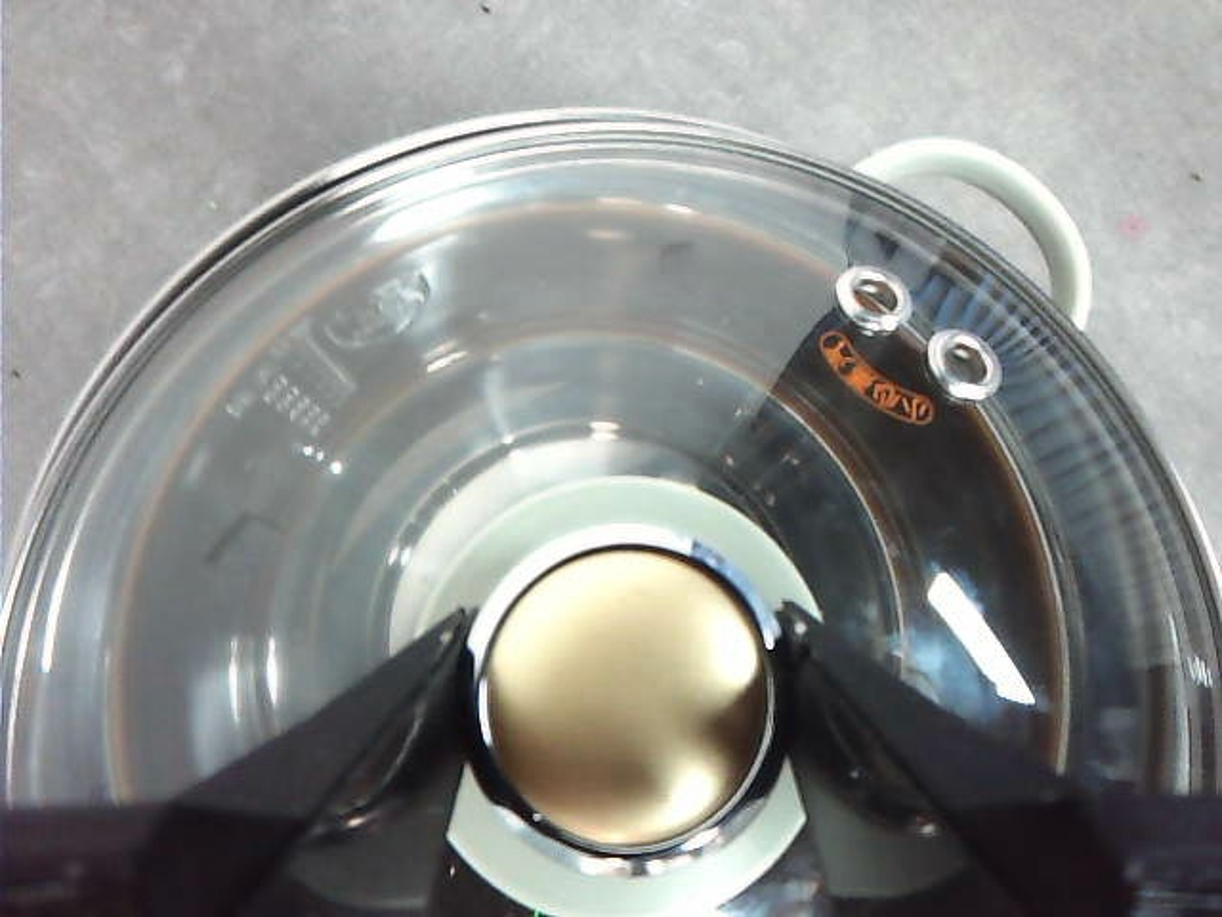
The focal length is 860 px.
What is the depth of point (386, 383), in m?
0.193
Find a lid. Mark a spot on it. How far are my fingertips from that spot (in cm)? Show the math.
Where the fingertips would meet: pixel (624, 634), depth ≈ 13.3 cm
Lid: pixel (426, 371), depth ≈ 19.5 cm
Forward = object depth - fingertip depth = 19.5 - 13.3 = 6.2 cm
Right of the fingertips ≈ -4.5 cm
Down from the fingertips ≈ -4.7 cm
Distance = √(forward² + right² + down²) = √(6.2² + (-4.5)² + (-4.7)²) = 9.0 cm
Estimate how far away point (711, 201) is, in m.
0.191
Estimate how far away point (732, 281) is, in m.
0.196
